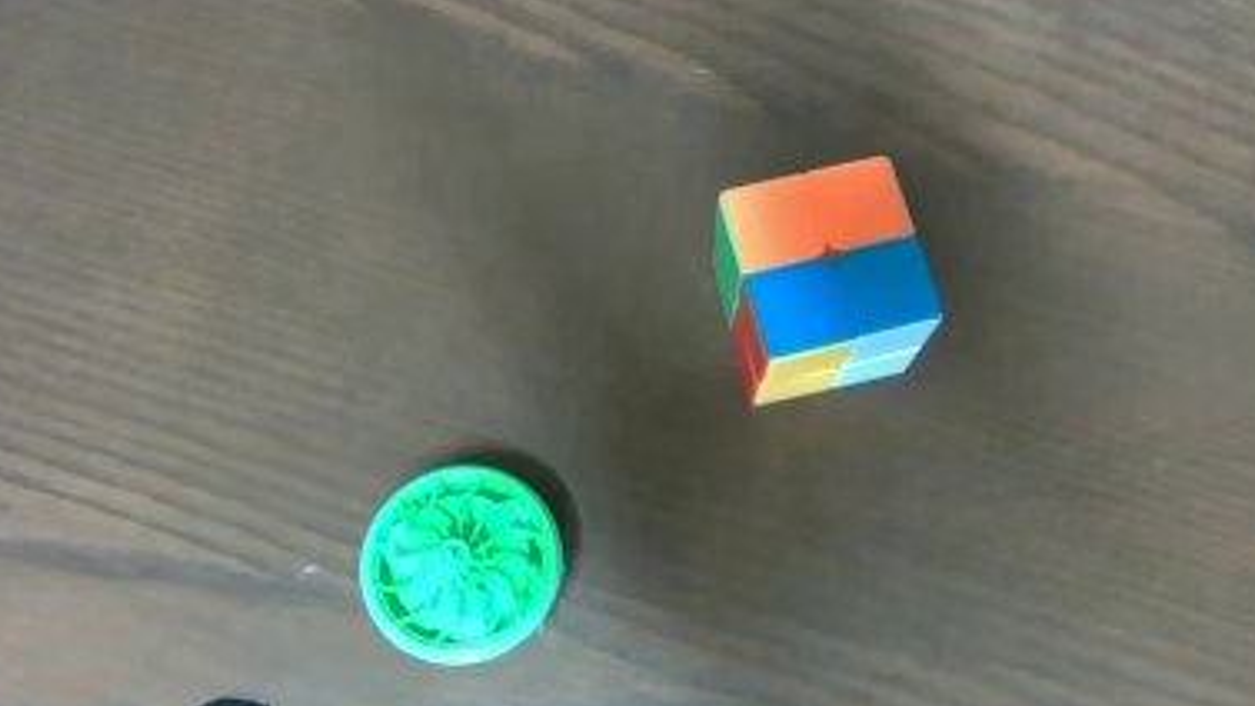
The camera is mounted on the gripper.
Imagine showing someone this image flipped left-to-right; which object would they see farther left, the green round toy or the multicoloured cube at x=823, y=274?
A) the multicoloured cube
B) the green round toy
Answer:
A
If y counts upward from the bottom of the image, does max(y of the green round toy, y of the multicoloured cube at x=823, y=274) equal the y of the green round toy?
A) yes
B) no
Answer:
B
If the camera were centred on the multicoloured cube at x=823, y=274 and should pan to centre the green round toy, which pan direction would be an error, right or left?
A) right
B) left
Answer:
A
